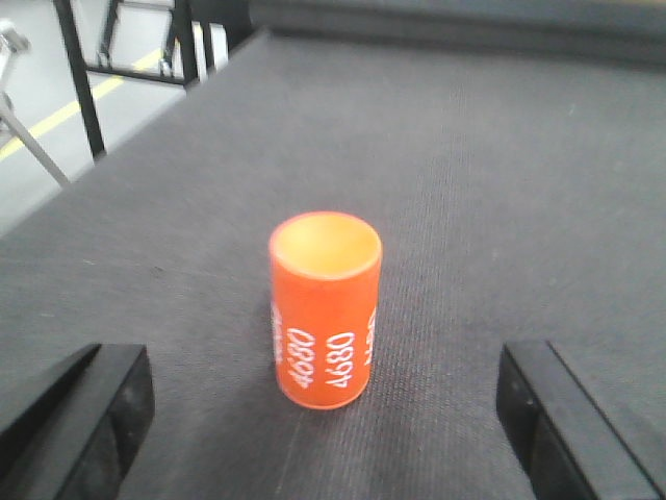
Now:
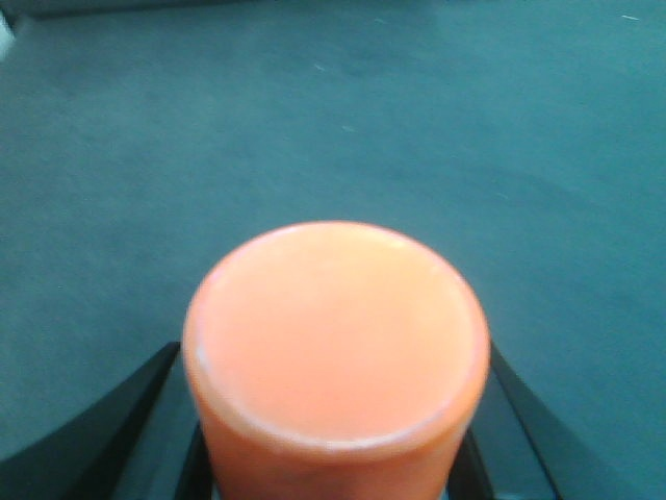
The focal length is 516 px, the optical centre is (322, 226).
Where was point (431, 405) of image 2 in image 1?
moved
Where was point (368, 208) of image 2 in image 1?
[604, 224]
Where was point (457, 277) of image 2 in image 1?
moved
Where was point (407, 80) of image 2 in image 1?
[638, 113]
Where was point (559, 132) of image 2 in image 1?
out of view
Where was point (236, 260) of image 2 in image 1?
moved
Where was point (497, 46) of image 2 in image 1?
out of view
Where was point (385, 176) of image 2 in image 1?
[624, 196]
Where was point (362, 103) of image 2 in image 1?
[582, 122]
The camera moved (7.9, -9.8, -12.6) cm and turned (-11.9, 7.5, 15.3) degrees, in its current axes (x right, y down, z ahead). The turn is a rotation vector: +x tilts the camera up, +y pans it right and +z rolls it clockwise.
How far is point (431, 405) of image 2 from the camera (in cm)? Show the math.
Match in image 1: it moved, so can't triangulate
Depth ≈ 7.3 cm
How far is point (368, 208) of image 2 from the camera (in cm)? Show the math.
Match in image 1: (604, 224)
Lens distortion: small
With the camera's turn undone = (604, 224) rotated by (11.9, -7.5, -15.3) degrees = (506, 55)
Shift in y = 55 - 208 = -153 px
Pixels from centre = 55 - 226 = -171 px
Depth = (focal length * move down - pixels from centre * move ahead) / shift = (516 * (-9.8) - (-171) * (-12.6)) / (-153) = (-5056.8 - 2154.6) / (-153) = -7211.4 / (-153) = 47.1 cm
